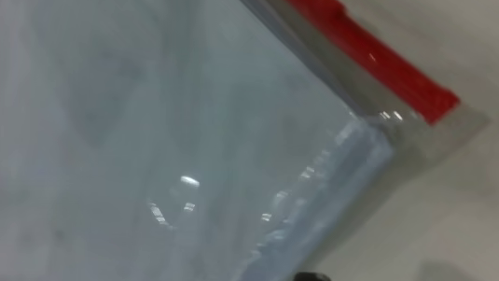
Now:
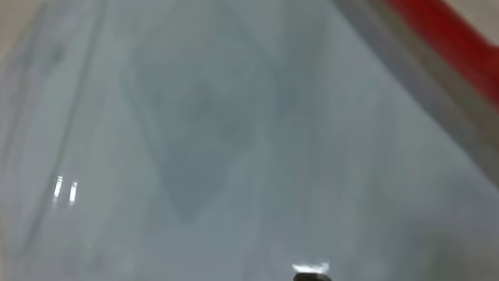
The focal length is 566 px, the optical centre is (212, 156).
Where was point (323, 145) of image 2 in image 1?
[200, 70]
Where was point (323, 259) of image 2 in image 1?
[209, 155]
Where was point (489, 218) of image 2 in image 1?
[313, 104]
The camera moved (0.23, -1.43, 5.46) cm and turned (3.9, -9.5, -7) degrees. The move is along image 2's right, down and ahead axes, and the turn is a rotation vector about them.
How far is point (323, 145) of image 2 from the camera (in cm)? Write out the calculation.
Match in image 1: (200, 70)
Lens distortion: small
Without the rotation = (200, 70) rotated by (-3.9, 9.5, 7) degrees = (302, 113)
Disparity in y = 113 - 145 = -32 px
Pixels from centre = 113 - 156 = -43 px
Depth = (focal length · move down - pixels from centre · move ahead) / disparity = (566 · (-1.43) - (-43) · 5.46) / (-32) = (-809.38 - (-234.78)) / (-32) = -574.6 / (-32) = 18.0 cm
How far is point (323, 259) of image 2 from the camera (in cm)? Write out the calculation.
Match in image 1: (209, 155)
Lens distortion: small
Without the rotation = (209, 155) rotated by (-3.9, 9.5, 7) degrees = (301, 199)
Disparity in y = 199 - 259 = -60 px
Pixels from centre = 199 - 156 = 43 px
Depth = (focal length · move down - pixels from centre · move ahead) / disparity = (566 · (-1.43) - 43 · 5.46) / (-60) = (-809.38 - 234.78) / (-60) = -1044.16 / (-60) = 17.4 cm
